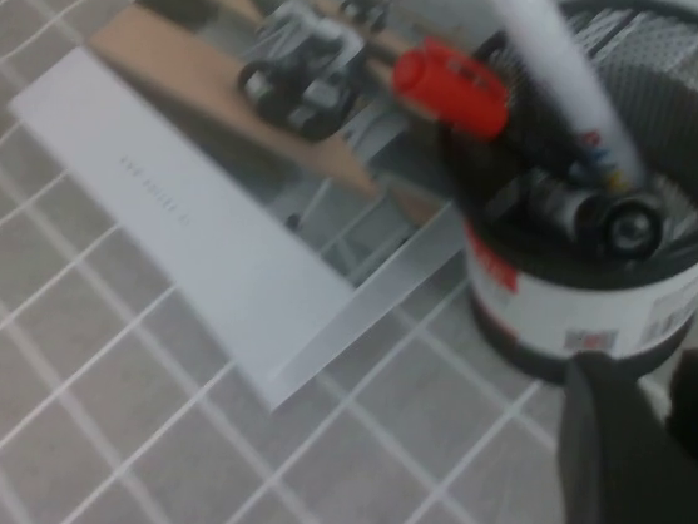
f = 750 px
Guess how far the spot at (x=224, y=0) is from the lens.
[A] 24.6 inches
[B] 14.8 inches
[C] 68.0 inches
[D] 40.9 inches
B
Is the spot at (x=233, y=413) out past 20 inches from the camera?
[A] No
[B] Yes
A
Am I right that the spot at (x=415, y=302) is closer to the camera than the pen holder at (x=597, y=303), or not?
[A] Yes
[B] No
B
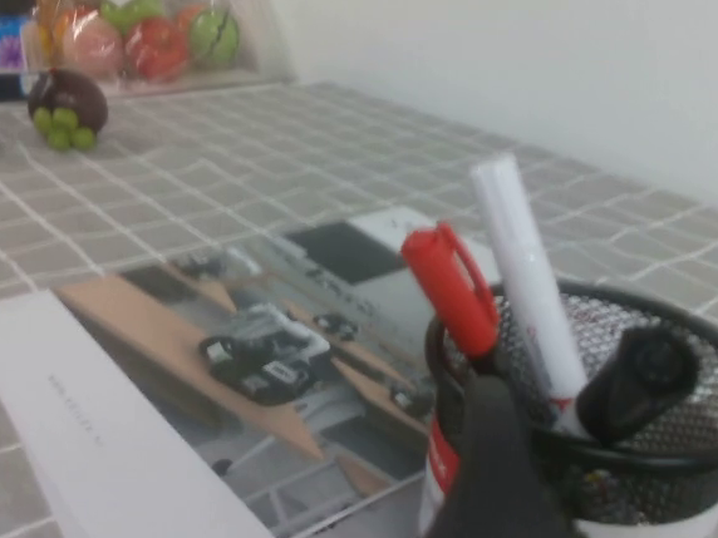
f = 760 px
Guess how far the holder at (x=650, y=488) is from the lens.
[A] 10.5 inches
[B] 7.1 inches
B
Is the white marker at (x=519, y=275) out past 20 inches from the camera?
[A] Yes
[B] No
B
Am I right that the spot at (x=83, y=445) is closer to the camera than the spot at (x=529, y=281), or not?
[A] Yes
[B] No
B
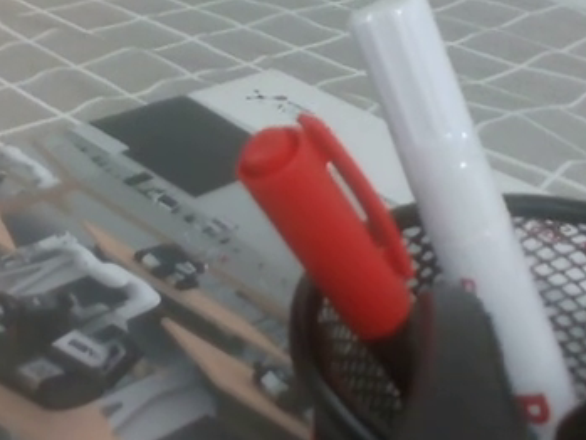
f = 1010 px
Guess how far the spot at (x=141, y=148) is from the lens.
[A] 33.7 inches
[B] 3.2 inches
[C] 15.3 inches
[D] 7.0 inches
C
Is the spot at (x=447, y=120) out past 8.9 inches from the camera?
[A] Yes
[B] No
B
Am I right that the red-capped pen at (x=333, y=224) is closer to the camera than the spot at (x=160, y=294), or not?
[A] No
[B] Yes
B
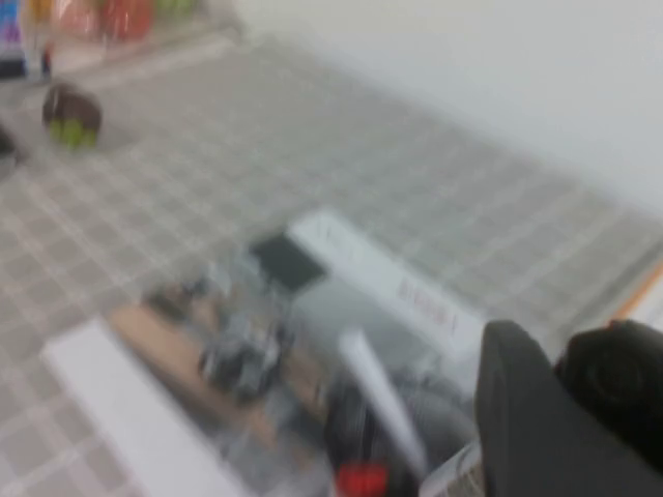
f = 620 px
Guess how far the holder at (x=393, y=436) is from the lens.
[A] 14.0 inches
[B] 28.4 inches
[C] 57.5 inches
A
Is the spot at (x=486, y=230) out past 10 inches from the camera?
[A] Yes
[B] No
A
